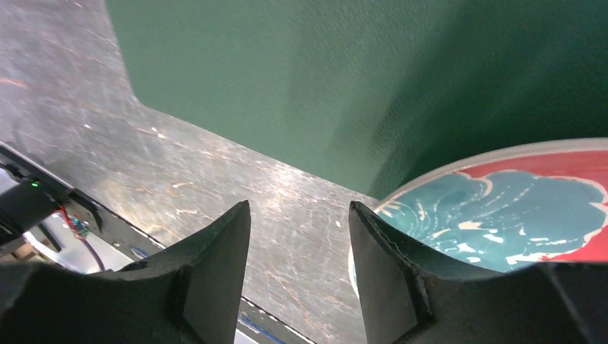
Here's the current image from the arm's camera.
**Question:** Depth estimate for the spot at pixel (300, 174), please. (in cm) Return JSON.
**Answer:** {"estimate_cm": 20.9}

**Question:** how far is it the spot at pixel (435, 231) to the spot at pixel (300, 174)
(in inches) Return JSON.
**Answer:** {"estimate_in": 3.6}

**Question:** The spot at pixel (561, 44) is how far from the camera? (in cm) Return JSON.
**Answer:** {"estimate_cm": 10.8}

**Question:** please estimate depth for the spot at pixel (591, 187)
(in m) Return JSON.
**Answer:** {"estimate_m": 0.110}

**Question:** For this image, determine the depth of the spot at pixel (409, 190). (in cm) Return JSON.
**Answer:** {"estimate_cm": 13.7}

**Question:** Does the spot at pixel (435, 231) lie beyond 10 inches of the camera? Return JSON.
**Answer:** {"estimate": false}

